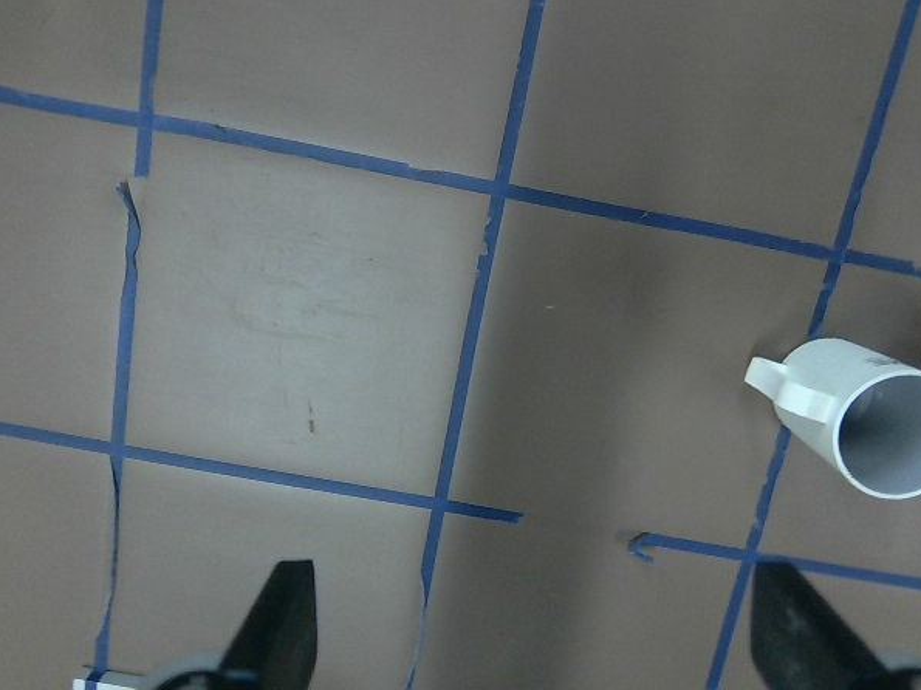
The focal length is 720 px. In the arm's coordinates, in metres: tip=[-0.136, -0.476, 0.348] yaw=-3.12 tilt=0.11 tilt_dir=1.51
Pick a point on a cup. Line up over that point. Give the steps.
Cup: pixel (883, 420)
Where the gripper would land: (495, 299)
Gap right in the image ≈ 0.266 m
Gap up in the image ≈ -0.083 m
Image right, in the arm's axes = (cos(yaw), sin(yaw)) = (cos(-3.12), sin(-3.12)) = (-1.000, -0.022)
Image up, in the arm's axes = (-sin(yaw), cos(yaw)) = (0.022, -1.000)
Move = gap right × image right + gap up × image up = 0.266 × (-1.000, -0.022) + (-0.083) × (0.022, -1.000) = (-0.268, 0.077) m
Target = tip + move = (-0.136, -0.476) + (-0.268, 0.077) = (-0.404, -0.399) m
Distance to move = √((-0.268)² + 0.077²) = 0.279 m
Lined up before moving (within 0.02 m)? 0.279 ≥ 0.02, so no
